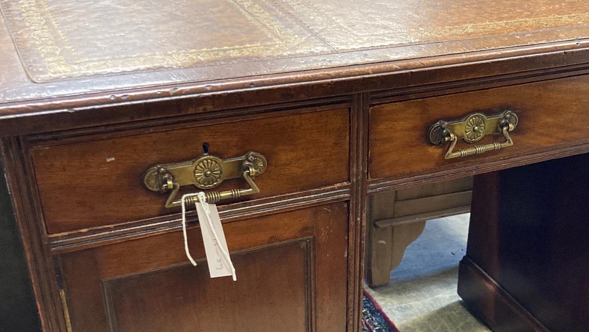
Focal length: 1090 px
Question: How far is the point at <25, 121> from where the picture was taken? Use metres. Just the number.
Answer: 0.96

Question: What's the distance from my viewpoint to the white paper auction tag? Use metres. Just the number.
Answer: 1.09

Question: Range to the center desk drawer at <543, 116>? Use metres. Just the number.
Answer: 1.24

